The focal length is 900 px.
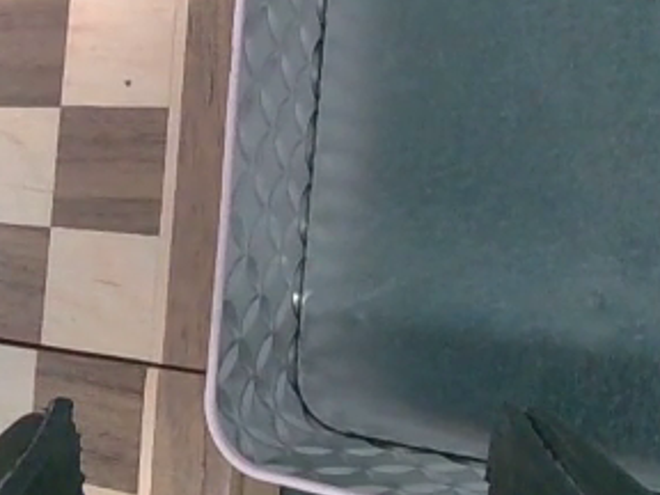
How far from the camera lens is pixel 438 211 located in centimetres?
20.3

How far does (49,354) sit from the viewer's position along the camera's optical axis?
0.214 meters

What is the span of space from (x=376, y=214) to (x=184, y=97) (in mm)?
52

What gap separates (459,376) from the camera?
0.664 ft

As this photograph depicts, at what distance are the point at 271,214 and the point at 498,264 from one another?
5.0 cm

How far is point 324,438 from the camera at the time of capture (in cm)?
20.4

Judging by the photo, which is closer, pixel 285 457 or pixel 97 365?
pixel 285 457

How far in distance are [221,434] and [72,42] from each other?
0.339 feet

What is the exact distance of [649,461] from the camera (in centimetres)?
19.0

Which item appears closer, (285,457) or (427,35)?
(285,457)

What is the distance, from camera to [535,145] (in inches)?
7.72

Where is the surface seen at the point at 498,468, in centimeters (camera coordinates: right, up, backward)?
(1.7, -2.3, -9.7)

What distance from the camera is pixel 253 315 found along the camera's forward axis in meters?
0.187

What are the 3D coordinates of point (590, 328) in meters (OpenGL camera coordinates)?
(0.053, -0.016, -0.193)

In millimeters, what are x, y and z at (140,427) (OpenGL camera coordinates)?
(-43, -40, -205)

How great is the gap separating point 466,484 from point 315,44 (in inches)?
3.97

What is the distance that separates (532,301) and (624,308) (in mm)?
18

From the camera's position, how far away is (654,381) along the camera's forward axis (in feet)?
0.621

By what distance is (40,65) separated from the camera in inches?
8.48

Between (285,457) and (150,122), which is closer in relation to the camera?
(285,457)

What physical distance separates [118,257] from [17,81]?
54 millimetres
